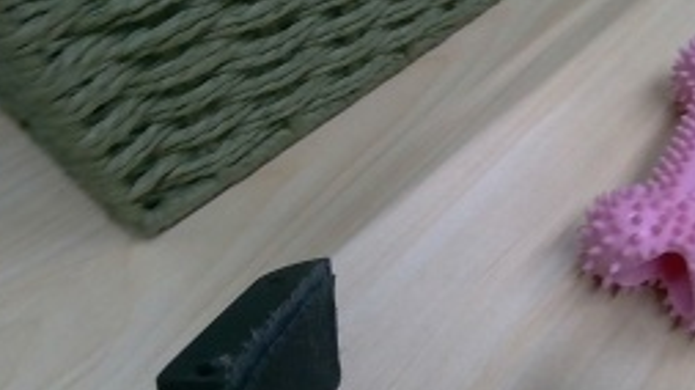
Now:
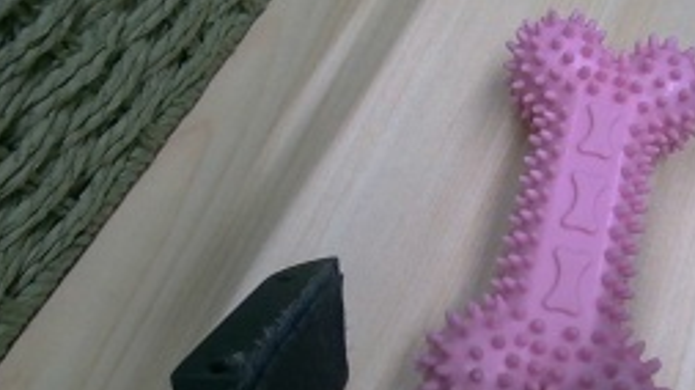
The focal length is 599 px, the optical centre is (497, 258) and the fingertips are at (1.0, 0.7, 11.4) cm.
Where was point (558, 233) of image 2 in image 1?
out of view
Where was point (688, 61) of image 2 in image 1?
out of view
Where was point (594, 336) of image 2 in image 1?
out of view
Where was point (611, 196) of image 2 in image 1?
out of view
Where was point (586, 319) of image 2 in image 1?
out of view
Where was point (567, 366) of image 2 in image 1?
out of view
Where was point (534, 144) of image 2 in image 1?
[691, 109]
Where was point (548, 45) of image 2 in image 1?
out of view
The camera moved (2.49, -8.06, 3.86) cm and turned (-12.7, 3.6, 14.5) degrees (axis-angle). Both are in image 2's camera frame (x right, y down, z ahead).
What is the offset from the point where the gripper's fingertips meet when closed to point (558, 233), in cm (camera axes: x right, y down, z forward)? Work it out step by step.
Match in image 1: out of view, so can't triangulate
Estimated depth ≈ 14.0 cm
Right of the camera = (x - centre x) · depth / focal length = (558 - 497) · 14.0 / 599 = 1.4 cm
Down from the camera = (y - centre y) · depth / focal length = (233 - 258) · 14.0 / 599 = -0.6 cm
Offset = (right, down, depth) - fingertips = (1.4, -0.6, 14.0) - (1.0, 0.7, 11.4) = (0.4, -1.3, 2.6) cm
Is that point where the fingertips would close? no
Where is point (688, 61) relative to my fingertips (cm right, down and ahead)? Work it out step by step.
Match in image 1: out of view, so can't triangulate
Estimated depth ≈ 15.8 cm
Right of the camera = (x - centre x) · depth / focal length = (688 - 497) · 15.8 / 599 = 5.0 cm
Down from the camera = (y - centre y) · depth / focal length = (61 - 258) · 15.8 / 599 = -5.2 cm
Offset = (right, down, depth) - fingertips = (5.0, -5.2, 15.8) - (1.0, 0.7, 11.4) = (4.0, -5.9, 4.4) cm
Is that point where the fingertips would close? no
